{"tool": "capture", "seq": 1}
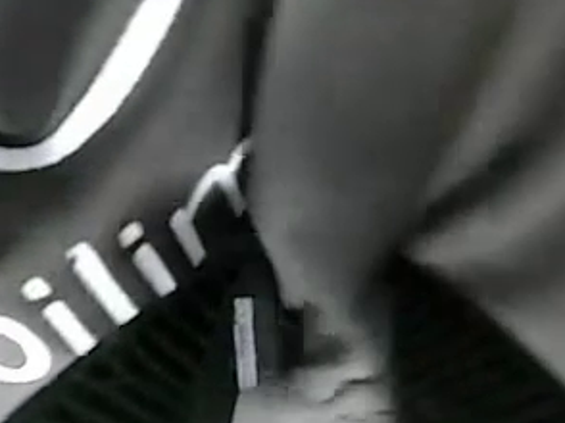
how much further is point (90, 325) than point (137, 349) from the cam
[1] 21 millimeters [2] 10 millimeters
1
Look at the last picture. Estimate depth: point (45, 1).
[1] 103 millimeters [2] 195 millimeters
1
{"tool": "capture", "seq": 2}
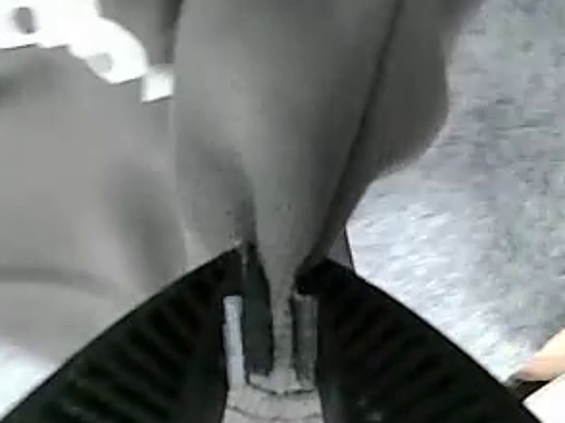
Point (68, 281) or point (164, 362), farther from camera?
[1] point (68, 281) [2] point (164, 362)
1
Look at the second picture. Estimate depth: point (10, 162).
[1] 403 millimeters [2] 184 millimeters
2
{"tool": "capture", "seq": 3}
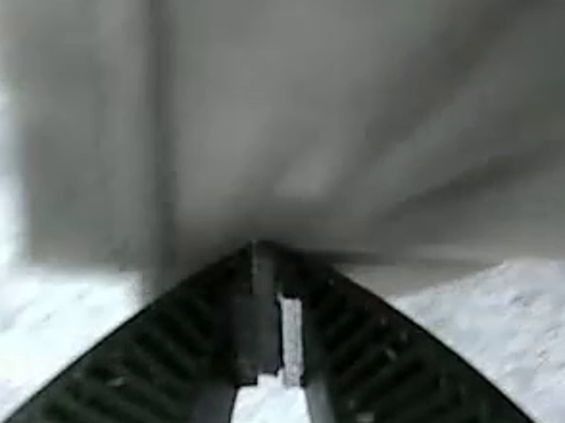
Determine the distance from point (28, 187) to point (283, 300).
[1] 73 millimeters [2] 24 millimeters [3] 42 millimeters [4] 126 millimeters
3
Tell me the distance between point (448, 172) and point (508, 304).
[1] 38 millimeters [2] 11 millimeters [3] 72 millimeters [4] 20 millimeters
1
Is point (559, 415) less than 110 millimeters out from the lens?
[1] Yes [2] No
2
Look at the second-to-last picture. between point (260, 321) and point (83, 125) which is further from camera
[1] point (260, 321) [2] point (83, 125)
2
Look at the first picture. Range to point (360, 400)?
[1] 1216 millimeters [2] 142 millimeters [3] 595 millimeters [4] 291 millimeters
2
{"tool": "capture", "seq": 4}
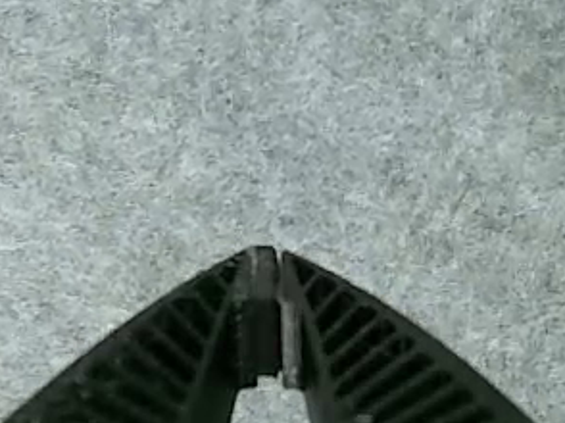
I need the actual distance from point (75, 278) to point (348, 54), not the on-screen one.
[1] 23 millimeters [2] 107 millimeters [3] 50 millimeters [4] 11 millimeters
2
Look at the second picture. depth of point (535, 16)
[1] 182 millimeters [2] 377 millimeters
1
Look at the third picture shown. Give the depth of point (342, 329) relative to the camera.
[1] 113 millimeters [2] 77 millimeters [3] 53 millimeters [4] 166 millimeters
1
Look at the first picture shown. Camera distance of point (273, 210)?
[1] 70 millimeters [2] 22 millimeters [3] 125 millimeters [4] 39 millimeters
3
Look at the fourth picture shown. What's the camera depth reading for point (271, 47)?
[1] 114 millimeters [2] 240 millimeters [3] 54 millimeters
2
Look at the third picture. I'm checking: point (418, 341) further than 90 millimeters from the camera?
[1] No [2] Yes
2
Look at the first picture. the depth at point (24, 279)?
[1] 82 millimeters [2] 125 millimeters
2
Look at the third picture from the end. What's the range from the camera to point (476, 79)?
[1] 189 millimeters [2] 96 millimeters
1
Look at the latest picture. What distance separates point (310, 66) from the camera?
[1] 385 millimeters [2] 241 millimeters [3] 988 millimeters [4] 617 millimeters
2
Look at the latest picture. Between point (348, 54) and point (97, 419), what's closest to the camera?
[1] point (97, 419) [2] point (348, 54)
1
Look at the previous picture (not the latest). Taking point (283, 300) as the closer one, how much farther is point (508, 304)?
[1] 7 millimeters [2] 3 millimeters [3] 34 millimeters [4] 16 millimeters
3
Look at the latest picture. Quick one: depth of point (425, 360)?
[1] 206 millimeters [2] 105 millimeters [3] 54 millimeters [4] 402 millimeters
2
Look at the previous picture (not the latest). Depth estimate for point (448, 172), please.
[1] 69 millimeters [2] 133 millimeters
2
